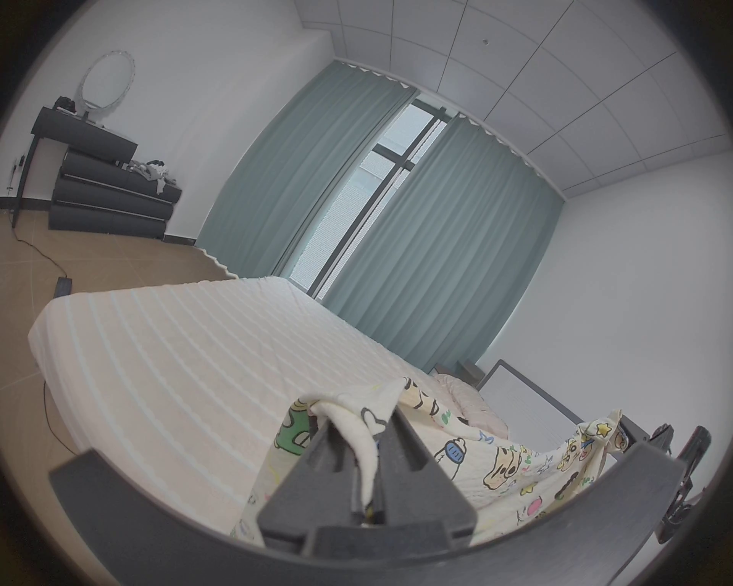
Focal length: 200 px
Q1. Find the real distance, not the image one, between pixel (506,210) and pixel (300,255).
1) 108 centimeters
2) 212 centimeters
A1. 2)

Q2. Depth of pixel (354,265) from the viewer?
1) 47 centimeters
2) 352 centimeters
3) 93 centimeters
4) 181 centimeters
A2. 4)

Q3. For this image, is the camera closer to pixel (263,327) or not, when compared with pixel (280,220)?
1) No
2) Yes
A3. 2)

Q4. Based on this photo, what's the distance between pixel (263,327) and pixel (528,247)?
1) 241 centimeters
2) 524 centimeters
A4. 1)

